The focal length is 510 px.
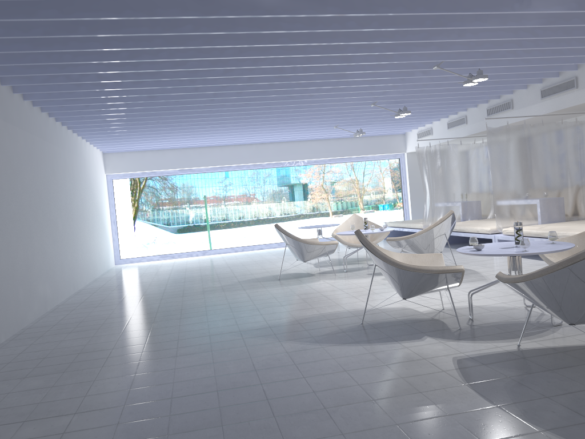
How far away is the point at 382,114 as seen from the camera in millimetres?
9225

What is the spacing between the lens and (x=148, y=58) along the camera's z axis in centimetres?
471

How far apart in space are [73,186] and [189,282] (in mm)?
2420

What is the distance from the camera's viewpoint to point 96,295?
22.5ft

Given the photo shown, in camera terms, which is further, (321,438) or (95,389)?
(95,389)

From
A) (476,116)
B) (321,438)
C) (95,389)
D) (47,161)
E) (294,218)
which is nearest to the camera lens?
(321,438)

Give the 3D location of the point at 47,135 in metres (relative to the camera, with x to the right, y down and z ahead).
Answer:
(-3.22, -1.11, 6.65)

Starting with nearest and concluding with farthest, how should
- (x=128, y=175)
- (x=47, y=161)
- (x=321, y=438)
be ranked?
(x=321, y=438) < (x=47, y=161) < (x=128, y=175)

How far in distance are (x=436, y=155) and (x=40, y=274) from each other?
689 centimetres

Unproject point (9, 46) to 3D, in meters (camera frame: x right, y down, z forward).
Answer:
(-2.32, -1.42, 4.16)

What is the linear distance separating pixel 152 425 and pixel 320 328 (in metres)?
1.81

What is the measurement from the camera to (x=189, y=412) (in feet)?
8.41

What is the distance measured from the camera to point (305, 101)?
24.6ft

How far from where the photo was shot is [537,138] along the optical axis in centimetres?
737

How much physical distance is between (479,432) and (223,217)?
37.7ft

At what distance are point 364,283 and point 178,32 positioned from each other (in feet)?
11.2

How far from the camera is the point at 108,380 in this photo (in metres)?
3.20

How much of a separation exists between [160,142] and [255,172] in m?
3.66

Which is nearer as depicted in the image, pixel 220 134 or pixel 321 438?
pixel 321 438

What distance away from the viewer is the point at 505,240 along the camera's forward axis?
285 inches

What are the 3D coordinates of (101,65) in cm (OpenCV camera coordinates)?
(-187, -151, 496)

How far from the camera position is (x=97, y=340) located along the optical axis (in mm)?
4295

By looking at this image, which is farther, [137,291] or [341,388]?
[137,291]
